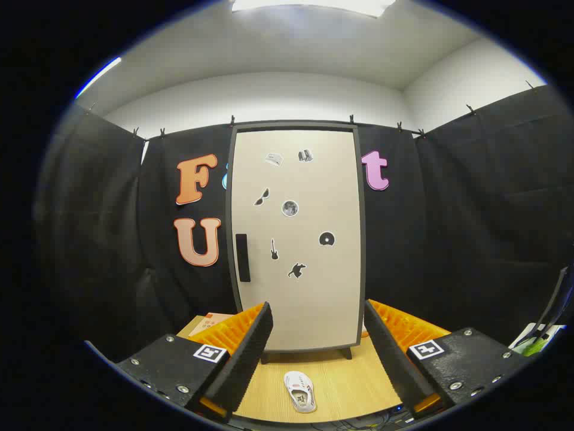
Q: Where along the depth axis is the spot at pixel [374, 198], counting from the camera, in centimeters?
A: 109.8cm.
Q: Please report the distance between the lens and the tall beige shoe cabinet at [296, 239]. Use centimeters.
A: 49.8cm.
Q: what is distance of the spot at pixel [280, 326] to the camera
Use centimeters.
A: 49.1cm.
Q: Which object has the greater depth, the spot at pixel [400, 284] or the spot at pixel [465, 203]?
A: The spot at pixel [400, 284].
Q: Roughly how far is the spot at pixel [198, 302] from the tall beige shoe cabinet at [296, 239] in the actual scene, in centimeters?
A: 96.7cm.
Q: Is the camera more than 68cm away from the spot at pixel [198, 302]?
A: Yes.
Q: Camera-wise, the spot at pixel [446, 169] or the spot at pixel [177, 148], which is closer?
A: The spot at pixel [446, 169].
